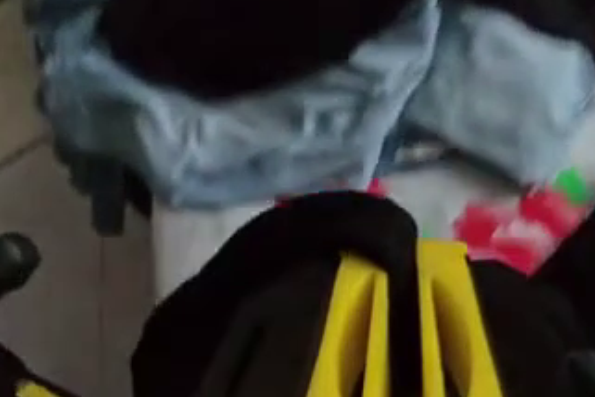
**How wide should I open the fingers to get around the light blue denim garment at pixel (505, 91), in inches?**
7.5 inches

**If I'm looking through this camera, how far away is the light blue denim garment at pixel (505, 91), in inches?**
22.9 inches

